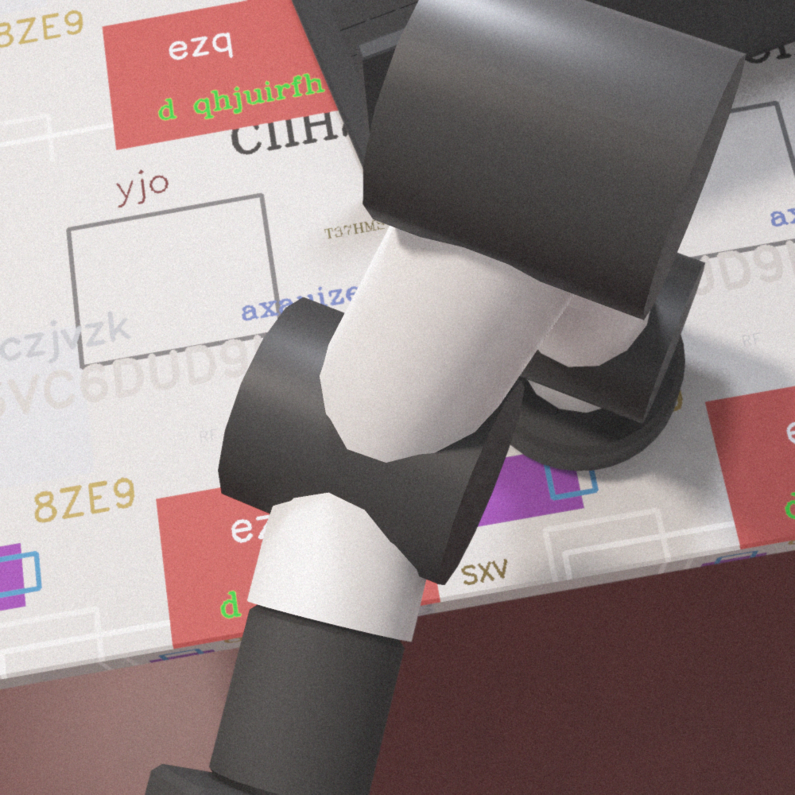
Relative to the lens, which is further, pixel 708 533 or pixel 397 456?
pixel 708 533

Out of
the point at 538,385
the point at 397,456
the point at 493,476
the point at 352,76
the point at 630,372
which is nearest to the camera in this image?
the point at 397,456

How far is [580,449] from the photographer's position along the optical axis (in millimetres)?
790

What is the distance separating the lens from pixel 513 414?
0.587 m

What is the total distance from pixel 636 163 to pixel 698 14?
410 mm

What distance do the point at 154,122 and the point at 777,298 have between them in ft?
1.229

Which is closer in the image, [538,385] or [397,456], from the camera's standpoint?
[397,456]

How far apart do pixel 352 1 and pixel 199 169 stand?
5.36 inches

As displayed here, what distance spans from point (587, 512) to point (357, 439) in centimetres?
30.1

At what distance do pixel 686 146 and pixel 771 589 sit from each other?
1185mm

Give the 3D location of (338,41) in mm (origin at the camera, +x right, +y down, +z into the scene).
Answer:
(-35, -209, 904)

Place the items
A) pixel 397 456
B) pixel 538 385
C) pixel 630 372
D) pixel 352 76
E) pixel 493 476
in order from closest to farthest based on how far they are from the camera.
pixel 397 456 < pixel 493 476 < pixel 630 372 < pixel 538 385 < pixel 352 76

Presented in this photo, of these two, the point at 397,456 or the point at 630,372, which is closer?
the point at 397,456

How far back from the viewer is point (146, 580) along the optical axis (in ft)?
2.684

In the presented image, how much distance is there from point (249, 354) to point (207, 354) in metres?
0.023

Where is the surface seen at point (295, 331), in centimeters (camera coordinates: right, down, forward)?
(-3.7, -2.4, 56.2)

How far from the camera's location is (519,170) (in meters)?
0.429

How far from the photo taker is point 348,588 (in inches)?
21.52

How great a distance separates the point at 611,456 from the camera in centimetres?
79.9

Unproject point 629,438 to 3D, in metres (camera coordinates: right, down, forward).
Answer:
(0.119, 0.021, 0.790)

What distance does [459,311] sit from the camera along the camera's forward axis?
482 mm

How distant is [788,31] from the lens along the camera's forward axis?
873 mm

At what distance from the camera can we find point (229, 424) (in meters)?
0.555
